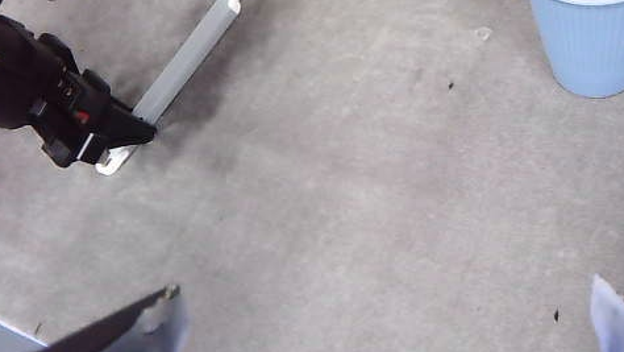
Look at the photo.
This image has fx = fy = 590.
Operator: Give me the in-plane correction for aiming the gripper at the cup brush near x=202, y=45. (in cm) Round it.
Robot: left 15 centimeters, up 1 centimeter
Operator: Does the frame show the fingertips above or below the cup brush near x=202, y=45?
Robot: below
